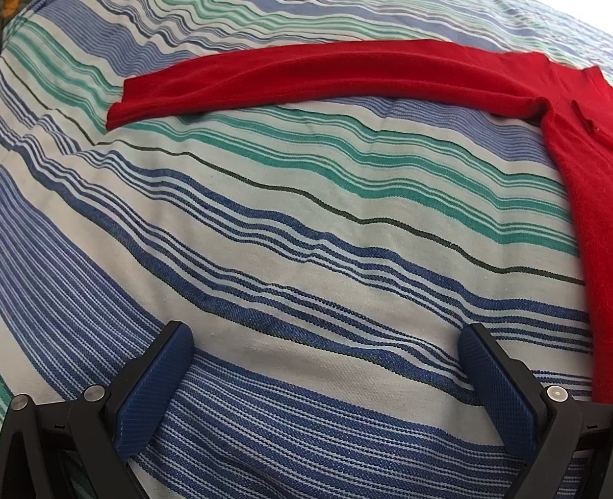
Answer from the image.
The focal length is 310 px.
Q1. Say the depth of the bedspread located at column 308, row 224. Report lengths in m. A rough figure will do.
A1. around 0.12 m

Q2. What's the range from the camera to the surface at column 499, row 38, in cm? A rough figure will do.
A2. around 28 cm

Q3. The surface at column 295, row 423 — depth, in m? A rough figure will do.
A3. around 0.08 m

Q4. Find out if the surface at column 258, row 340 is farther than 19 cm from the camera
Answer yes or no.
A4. no

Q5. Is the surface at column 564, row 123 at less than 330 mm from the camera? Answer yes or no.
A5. yes

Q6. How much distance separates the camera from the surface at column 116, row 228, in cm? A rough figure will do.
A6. around 12 cm

